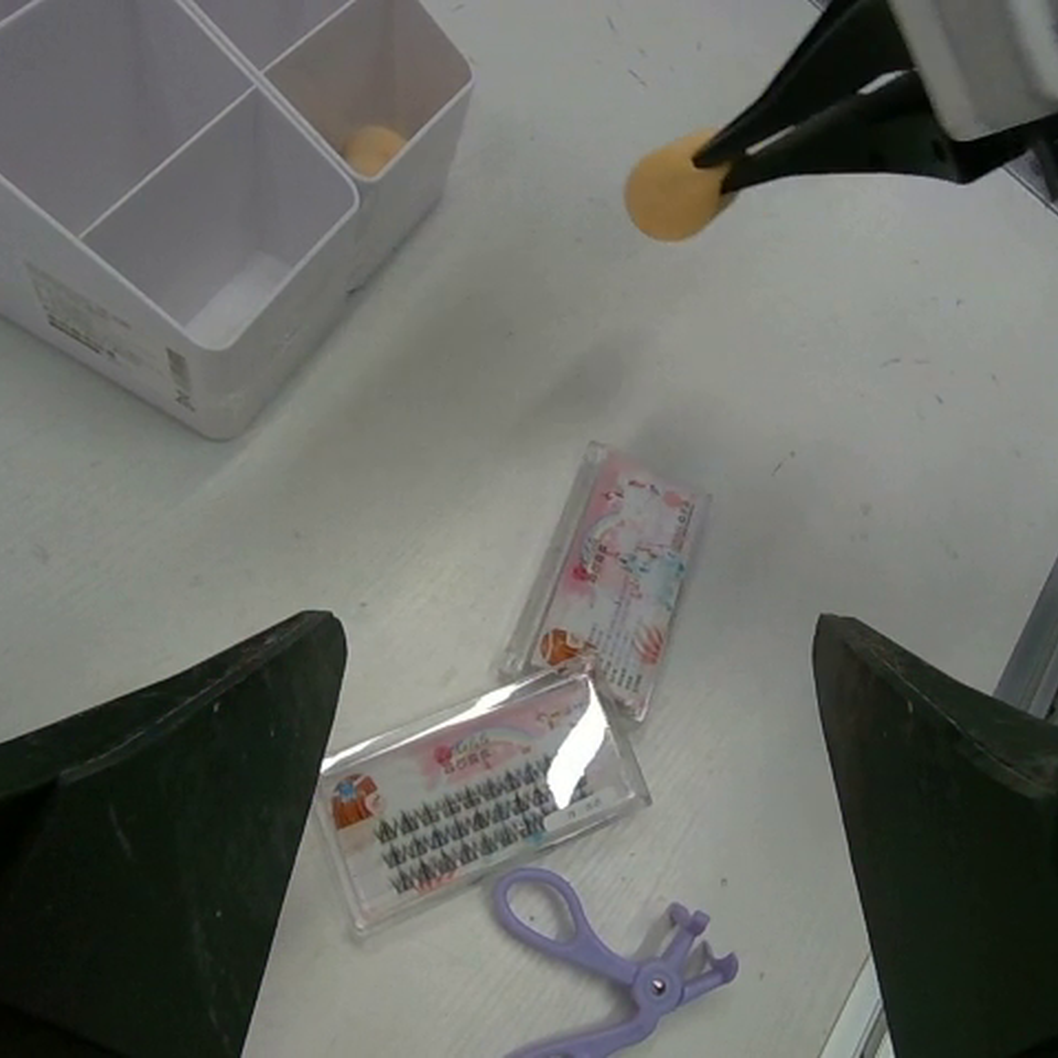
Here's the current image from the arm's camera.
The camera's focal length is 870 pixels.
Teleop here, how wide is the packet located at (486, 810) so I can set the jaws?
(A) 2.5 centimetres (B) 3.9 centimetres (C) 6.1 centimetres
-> (C) 6.1 centimetres
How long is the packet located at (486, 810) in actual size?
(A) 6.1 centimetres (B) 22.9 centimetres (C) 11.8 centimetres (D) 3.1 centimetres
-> (C) 11.8 centimetres
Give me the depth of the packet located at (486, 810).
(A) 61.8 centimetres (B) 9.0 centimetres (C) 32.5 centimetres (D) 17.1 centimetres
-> (C) 32.5 centimetres
